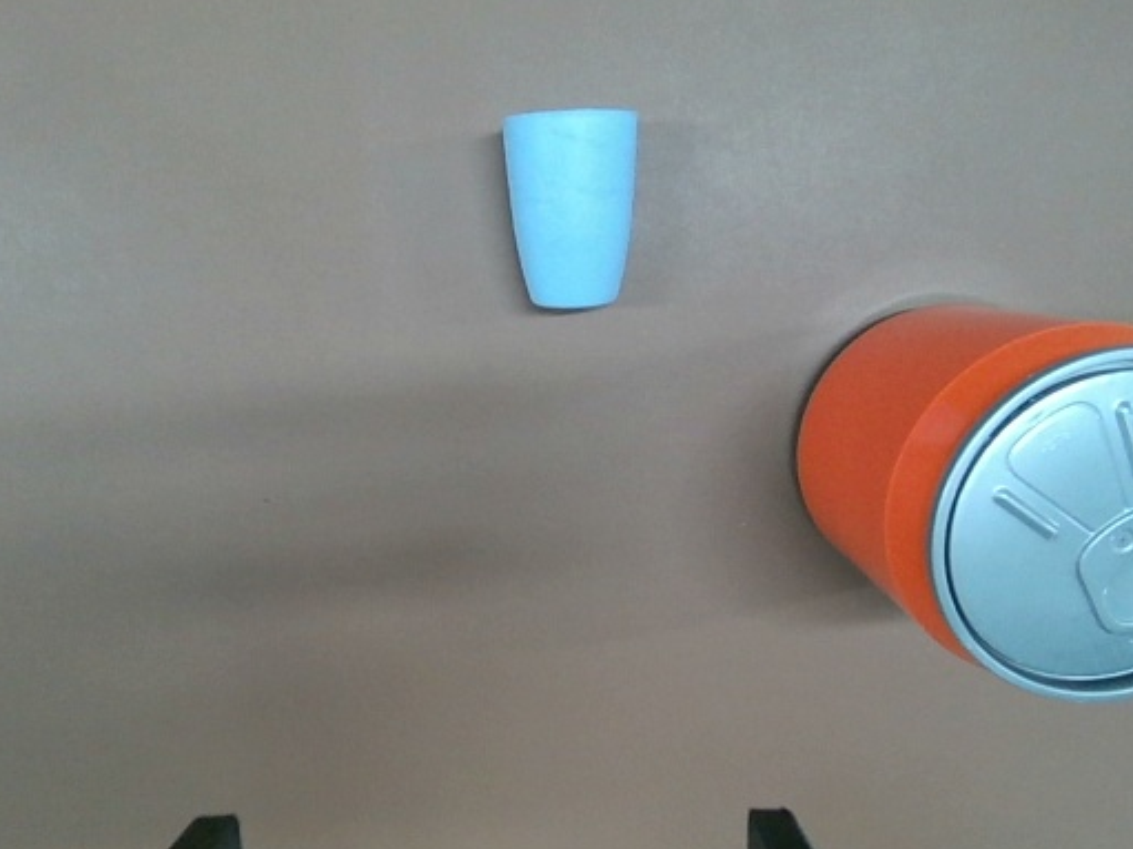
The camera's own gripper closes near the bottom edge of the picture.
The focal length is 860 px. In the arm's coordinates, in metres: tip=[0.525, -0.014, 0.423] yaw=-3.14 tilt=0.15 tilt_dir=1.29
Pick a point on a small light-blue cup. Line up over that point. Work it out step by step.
Small light-blue cup: pixel (570, 154)
Spot straight below the gripper: (556, 434)
Error right in the image ≈ 0.012 m
Error up in the image ≈ 0.165 m
Image right, in the arm's axes = (cos(yaw), sin(yaw)) = (cos(-3.14), sin(-3.14)) = (-1.000, -0.002)
Image up, in the arm's axes = (-sin(yaw), cos(yaw)) = (0.002, -1.000)
Move = error right · image right + error up · image up = 0.012 · (-1.000, -0.002) + 0.165 · (0.002, -1.000) = (-0.012, -0.165) m
Target = tip + move = (0.525, -0.014) + (-0.012, -0.165) = (0.513, -0.179) m
Length of the move = √((-0.012)² + (-0.165)²) = 0.165 m
Lined up to begin with (within 0.02 m)? 0.165 ≥ 0.02, so no
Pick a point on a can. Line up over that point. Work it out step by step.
Can: pixel (1038, 479)
Spot straight below the gripper: (556, 434)
Error right in the image ≈ 0.217 m
Error up in the image ≈ 0.014 m, after correcting for the viewing angle (in raw pixels, the point is below the landing spot)
Image right, in the arm's axes = (cos(yaw), sin(yaw)) = (cos(-3.14), sin(-3.14)) = (-1.000, -0.002)
Image up, in the arm's axes = (-sin(yaw), cos(yaw)) = (0.002, -1.000)
Move = error right · image right + error up · image up = 0.217 · (-1.000, -0.002) + 0.014 · (0.002, -1.000) = (-0.217, -0.014) m
Target = tip + move = (0.525, -0.014) + (-0.217, -0.014) = (0.308, -0.028) m
Length of the move = √((-0.217)² + (-0.014)²) = 0.217 m
Lined up to begin with (within 0.02 m)? 0.217 ≥ 0.02, so no
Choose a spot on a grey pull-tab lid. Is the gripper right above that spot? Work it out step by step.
Grey pull-tab lid: pixel (1096, 513)
Spot straight below the gripper: (556, 434)
Error right in the image ≈ 0.244 m
Error up in the image ≈ -0.001 m
Image right, in the arm's axes = (cos(yaw), sin(yaw)) = (cos(-3.14), sin(-3.14)) = (-1.000, -0.002)
Image up, in the arm's axes = (-sin(yaw), cos(yaw)) = (0.002, -1.000)
Move = error right · image right + error up · image up = 0.244 · (-1.000, -0.002) + (-0.001) · (0.002, -1.000) = (-0.244, 0.001) m
Target = tip + move = (0.525, -0.014) + (-0.244, 0.001) = (0.281, -0.013) m
Length of the move = √((-0.244)² + 0.001²) = 0.244 m
Lined up (within 0.02 m)? 0.244 ≥ 0.02, so no
